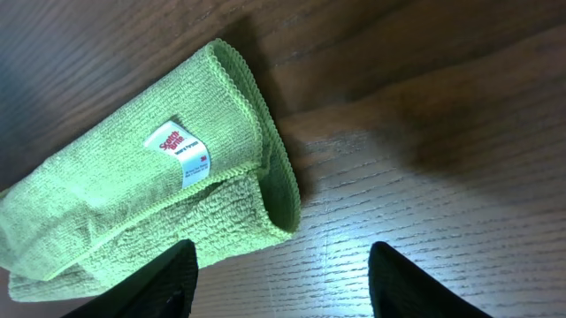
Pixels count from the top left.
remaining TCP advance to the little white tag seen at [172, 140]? 5.9 cm along the approach axis.
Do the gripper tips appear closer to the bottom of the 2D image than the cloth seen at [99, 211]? Yes.
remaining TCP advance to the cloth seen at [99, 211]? 8.2 cm along the approach axis.
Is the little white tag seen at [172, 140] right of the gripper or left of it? Left, no doubt.
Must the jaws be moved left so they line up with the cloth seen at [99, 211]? yes
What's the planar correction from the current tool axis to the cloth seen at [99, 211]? Shift 11.8 cm to the left and 3.8 cm down.
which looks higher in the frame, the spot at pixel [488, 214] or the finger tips The spot at pixel [488, 214] is higher in the frame.
